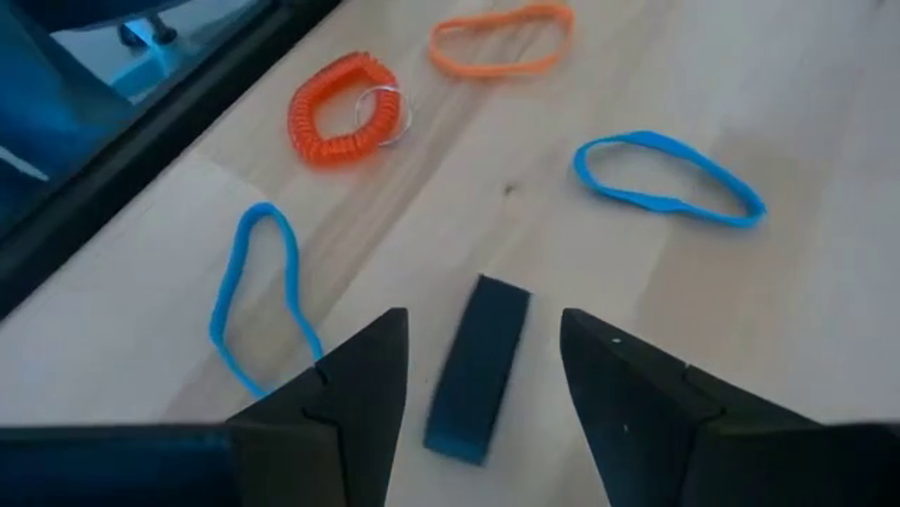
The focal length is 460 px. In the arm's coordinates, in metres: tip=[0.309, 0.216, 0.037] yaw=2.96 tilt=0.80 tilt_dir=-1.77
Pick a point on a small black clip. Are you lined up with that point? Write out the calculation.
Small black clip: at (478, 362)
Spot straight below the gripper: (480, 359)
Offset right in the picture ≈ -0.001 m
Offset up in the picture ≈ -0.001 m
Picture right, in the arm's axes = (cos(yaw), sin(yaw)) = (cos(2.96), sin(2.96)) = (-0.984, 0.181)
Picture up, in the arm's axes = (-sin(yaw), cos(yaw)) = (-0.181, -0.984)
Move = offset right * picture right + offset up * picture up = -0.001 * (-0.984, 0.181) + (-0.001) * (-0.181, -0.984) = (0.001, 0.001) m
Target = tip + move = (0.309, 0.216) + (0.001, 0.001) = (0.310, 0.217) m
Distance to move = sqrt(0.001^2 + 0.001^2) = 0.001 m
Lined up (within 0.02 m)? 0.001 < 0.02, so yes
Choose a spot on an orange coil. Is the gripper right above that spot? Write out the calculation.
Orange coil: at (345, 104)
Spot straight below the gripper: (480, 359)
Offset right in the picture ≈ -0.055 m
Offset up in the picture ≈ 0.111 m
Picture right, in the arm's axes = (cos(yaw), sin(yaw)) = (cos(2.96), sin(2.96)) = (-0.984, 0.181)
Picture up, in the arm's axes = (-sin(yaw), cos(yaw)) = (-0.181, -0.984)
Move = offset right * picture right + offset up * picture up = -0.055 * (-0.984, 0.181) + 0.111 * (-0.181, -0.984) = (0.034, -0.119) m
Target = tip + move = (0.309, 0.216) + (0.034, -0.119) = (0.343, 0.097) m
Distance to move = sqrt(0.034^2 + (-0.119)^2) = 0.124 m
Lined up (within 0.02 m)? 0.124 >= 0.02, so no
